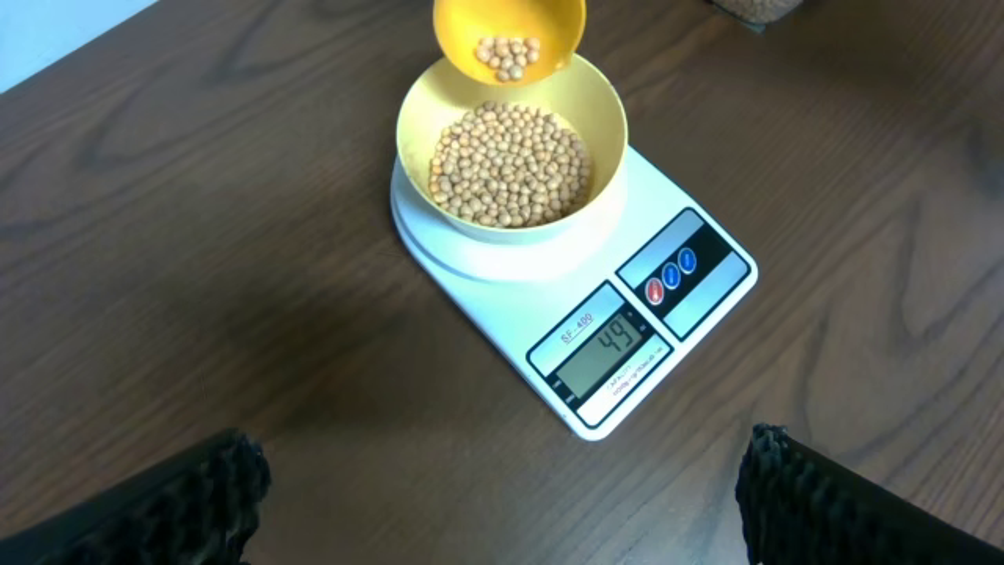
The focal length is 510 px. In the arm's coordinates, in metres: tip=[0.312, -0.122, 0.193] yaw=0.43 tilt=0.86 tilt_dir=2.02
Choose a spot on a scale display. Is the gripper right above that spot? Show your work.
Scale display: pixel (617, 352)
Where the gripper would land: (509, 488)
Gap right in the image ≈ 0.060 m
Gap up in the image ≈ 0.071 m
Image right, in the arm's axes = (cos(yaw), sin(yaw)) = (cos(0.43), sin(0.43)) = (0.909, 0.417)
Image up, in the arm's axes = (-sin(yaw), cos(yaw)) = (-0.417, 0.909)
Move = gap right × image right + gap up × image up = 0.060 × (0.909, 0.417) + 0.071 × (-0.417, 0.909) = (0.025, 0.090) m
New position = tip + move = (0.312, -0.122) + (0.025, 0.090) = (0.337, -0.032) m
Length of the move = √(0.025² + 0.090²) = 0.093 m
Lined up (within 0.02 m)? 0.093 ≥ 0.02, so no
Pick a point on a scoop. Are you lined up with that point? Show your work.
Scoop: pixel (509, 36)
Where the gripper would land: (509, 488)
Gap right in the image ≈ -0.001 m
Gap up in the image ≈ 0.187 m
Image right, in the arm's axes = (cos(yaw), sin(yaw)) = (cos(0.43), sin(0.43)) = (0.909, 0.417)
Image up, in the arm's axes = (-sin(yaw), cos(yaw)) = (-0.417, 0.909)
Move = gap right × image right + gap up × image up = -0.001 × (0.909, 0.417) + 0.187 × (-0.417, 0.909) = (-0.079, 0.170) m
New position = tip + move = (0.312, -0.122) + (-0.079, 0.170) = (0.233, 0.048) m
Length of the move = √((-0.079)² + 0.170²) = 0.187 m
Lined up (within 0.02 m)? 0.187 ≥ 0.02, so no
